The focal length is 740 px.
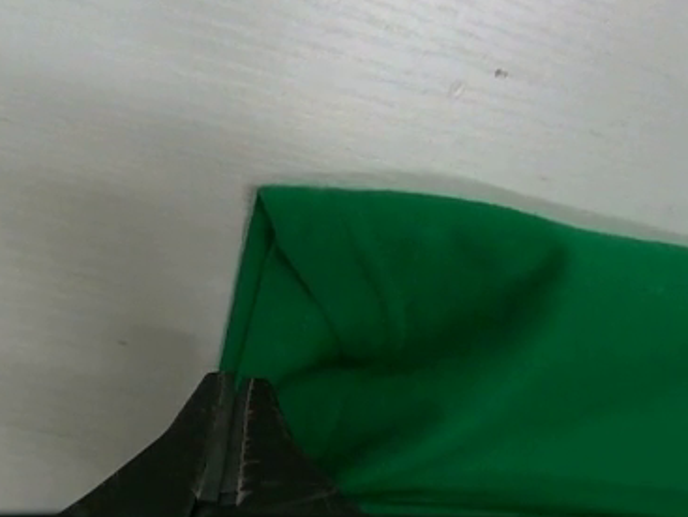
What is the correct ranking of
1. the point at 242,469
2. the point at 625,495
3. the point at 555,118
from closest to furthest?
1. the point at 242,469
2. the point at 555,118
3. the point at 625,495

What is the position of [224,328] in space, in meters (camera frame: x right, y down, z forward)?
(-0.030, 0.018, 0.183)

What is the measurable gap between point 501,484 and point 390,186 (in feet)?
0.278

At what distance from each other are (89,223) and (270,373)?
0.058 meters

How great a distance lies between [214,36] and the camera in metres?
0.163

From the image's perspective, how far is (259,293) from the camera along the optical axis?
0.181m

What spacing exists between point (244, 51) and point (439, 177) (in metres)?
0.054

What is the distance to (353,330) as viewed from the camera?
0.183 metres

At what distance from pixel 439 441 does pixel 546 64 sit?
9.4 cm

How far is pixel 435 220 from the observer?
0.589 feet

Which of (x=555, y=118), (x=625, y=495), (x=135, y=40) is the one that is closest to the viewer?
(x=135, y=40)

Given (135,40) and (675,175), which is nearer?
(135,40)

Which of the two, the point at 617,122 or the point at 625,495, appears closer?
the point at 617,122

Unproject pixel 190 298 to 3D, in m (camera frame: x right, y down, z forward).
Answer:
(-0.038, 0.010, 0.179)

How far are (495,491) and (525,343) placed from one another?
4.3cm

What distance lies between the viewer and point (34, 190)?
166 mm

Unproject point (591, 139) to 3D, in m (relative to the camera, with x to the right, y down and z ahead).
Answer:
(0.058, -0.028, 0.184)

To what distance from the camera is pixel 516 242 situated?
7.18 inches

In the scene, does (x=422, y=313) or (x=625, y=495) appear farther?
(x=625, y=495)

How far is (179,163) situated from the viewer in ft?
0.557

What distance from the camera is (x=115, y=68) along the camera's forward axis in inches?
6.37

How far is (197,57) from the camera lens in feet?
0.538

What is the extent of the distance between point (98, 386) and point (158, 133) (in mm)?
67
